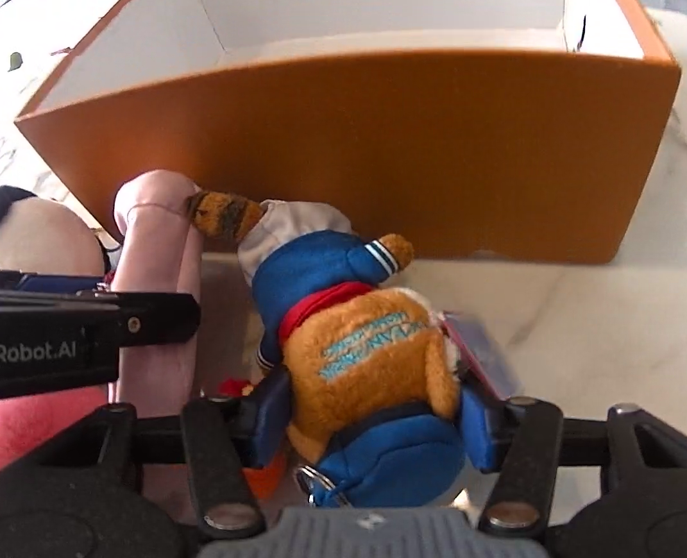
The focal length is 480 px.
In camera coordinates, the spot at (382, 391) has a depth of 0.119 m.
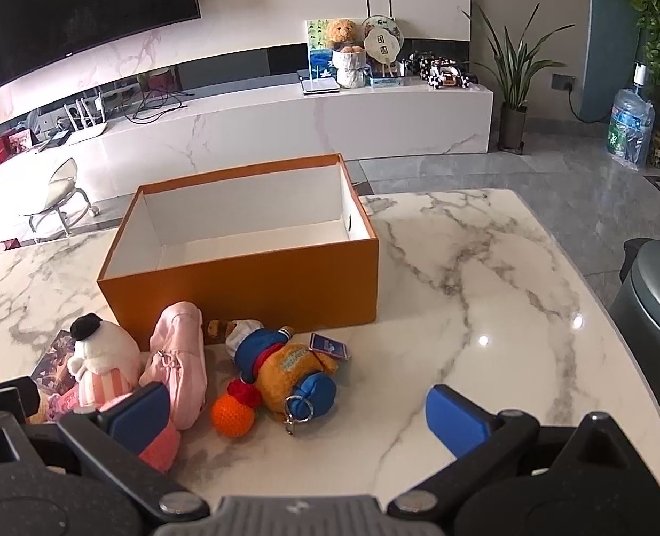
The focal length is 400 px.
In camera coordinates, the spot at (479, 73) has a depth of 1.713 m.
